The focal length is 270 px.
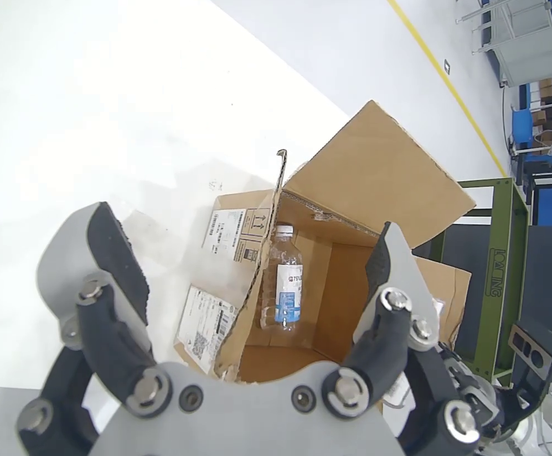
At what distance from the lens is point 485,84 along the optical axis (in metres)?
3.419

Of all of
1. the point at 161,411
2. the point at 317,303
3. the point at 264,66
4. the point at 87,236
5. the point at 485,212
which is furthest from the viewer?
the point at 485,212

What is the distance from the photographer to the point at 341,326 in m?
0.527

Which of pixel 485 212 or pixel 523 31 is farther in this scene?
pixel 523 31

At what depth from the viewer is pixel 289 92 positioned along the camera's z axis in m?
0.499

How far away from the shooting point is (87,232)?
8.2 cm

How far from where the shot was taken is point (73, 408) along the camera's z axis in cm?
7.0

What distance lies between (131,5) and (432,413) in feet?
1.610

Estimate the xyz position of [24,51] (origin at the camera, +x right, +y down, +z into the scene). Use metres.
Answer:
(-0.287, -0.201, 0.247)

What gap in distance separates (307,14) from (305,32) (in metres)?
0.117

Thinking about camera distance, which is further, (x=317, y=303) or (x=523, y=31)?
(x=523, y=31)

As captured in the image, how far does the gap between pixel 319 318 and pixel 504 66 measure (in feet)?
15.765

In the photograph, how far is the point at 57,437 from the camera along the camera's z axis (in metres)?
0.059

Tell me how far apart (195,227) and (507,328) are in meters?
1.303

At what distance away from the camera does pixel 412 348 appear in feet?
0.285

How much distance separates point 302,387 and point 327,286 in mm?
529

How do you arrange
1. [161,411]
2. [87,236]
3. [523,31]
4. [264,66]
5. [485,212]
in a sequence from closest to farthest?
[161,411]
[87,236]
[264,66]
[485,212]
[523,31]

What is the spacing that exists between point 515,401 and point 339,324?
0.878ft

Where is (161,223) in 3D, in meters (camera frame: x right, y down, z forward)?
(-0.162, -0.006, 0.362)

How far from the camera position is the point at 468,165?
3042mm

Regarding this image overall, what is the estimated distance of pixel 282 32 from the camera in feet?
4.182

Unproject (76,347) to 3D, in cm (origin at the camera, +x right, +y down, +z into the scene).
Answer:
(-6.1, 3.7, 7.5)
